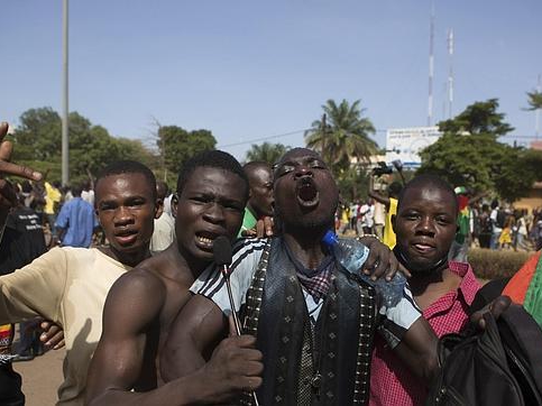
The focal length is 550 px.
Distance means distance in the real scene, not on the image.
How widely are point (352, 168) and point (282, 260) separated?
47745 millimetres

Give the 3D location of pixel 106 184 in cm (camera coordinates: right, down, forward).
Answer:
(-85, -10, 285)

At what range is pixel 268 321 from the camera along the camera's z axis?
191cm

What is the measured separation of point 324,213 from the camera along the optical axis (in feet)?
6.62

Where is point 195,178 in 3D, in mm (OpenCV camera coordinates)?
(-293, -94, 2152)

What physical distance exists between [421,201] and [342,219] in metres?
25.9

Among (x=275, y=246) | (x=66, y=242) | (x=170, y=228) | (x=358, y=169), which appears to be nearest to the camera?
(x=275, y=246)

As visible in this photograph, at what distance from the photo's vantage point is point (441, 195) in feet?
8.71

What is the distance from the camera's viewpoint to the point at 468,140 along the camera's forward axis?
3439 cm

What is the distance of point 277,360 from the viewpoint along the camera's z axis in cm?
192

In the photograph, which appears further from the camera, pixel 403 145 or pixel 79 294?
pixel 403 145

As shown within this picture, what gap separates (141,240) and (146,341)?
869mm

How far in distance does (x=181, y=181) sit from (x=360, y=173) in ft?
148

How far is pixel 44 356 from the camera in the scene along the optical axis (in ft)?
22.2

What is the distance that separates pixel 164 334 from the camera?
6.63 feet

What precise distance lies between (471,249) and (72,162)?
155ft

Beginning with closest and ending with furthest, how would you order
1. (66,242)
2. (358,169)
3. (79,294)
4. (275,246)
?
(275,246) → (79,294) → (66,242) → (358,169)

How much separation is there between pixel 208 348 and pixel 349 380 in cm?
53

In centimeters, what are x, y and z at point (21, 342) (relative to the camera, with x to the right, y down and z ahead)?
(-280, 157, 626)

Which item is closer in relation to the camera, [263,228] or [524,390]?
[524,390]

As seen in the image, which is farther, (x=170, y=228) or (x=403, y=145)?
(x=403, y=145)

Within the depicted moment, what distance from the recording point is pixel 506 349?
66.3 inches

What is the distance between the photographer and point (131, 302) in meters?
1.90
